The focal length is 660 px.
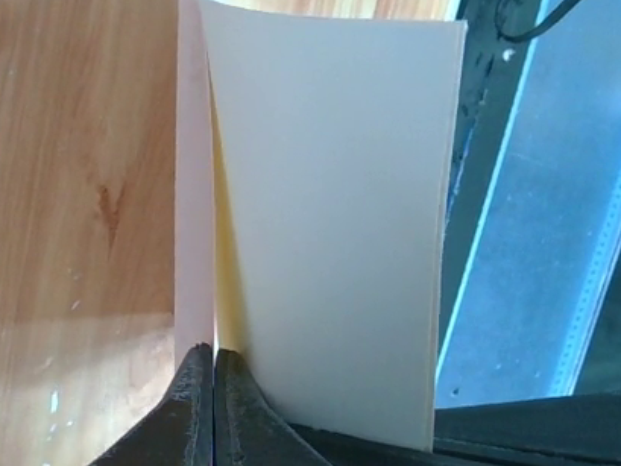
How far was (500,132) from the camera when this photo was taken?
488mm

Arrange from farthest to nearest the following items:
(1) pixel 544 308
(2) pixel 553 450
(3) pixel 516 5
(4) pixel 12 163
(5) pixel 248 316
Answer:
(1) pixel 544 308, (3) pixel 516 5, (4) pixel 12 163, (5) pixel 248 316, (2) pixel 553 450

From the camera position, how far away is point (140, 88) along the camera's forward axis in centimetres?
23.3

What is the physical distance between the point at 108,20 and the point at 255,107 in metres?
0.14

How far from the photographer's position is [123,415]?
26.2 cm

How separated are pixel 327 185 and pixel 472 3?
0.34 m

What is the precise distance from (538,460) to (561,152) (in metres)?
0.55

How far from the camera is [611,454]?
0.09m

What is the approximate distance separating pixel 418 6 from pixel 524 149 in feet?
0.67

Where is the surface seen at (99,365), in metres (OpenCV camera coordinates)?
(-0.083, 0.052, 0.246)

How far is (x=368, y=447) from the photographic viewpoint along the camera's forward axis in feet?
0.33

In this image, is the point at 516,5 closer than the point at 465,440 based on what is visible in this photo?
No

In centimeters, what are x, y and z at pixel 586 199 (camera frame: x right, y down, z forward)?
(27.1, -3.1, 69.8)

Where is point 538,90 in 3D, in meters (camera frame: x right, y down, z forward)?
(0.166, -0.104, 0.522)

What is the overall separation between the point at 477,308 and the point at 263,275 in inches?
17.93

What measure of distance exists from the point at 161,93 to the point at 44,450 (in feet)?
0.46

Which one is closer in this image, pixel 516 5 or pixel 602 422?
pixel 602 422

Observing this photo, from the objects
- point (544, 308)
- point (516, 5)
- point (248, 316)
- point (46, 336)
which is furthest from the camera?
point (544, 308)

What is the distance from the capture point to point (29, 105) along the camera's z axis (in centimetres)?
19.9

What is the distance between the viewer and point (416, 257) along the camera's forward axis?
10.2 centimetres

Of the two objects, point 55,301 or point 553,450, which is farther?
point 55,301

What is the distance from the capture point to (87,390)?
0.24 m

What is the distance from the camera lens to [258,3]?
0.887 ft
